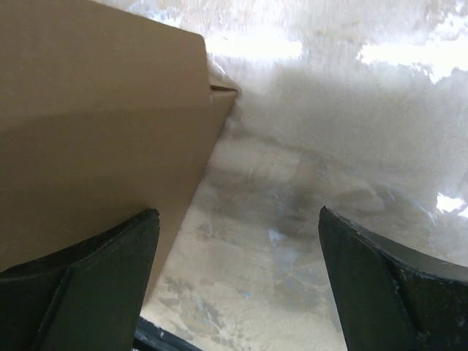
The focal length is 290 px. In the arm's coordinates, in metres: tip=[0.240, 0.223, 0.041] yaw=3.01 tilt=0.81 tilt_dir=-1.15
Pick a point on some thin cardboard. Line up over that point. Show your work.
Thin cardboard: pixel (112, 116)
Spot straight below the gripper: (261, 200)
Error right in the picture ≈ -0.018 m
Error up in the picture ≈ 0.049 m
Picture right, in the arm's axes = (cos(yaw), sin(yaw)) = (cos(3.01), sin(3.01)) = (-0.991, 0.131)
Picture up, in the arm's axes = (-sin(yaw), cos(yaw)) = (-0.131, -0.991)
Move = error right × picture right + error up × picture up = -0.018 × (-0.991, 0.131) + 0.049 × (-0.131, -0.991) = (0.011, -0.051) m
New position = tip + move = (0.240, 0.223) + (0.011, -0.051) = (0.251, 0.172) m
Distance to move = √(0.011² + (-0.051)²) = 0.052 m
Lined up already (within 0.02 m)? 0.052 ≥ 0.02, so no
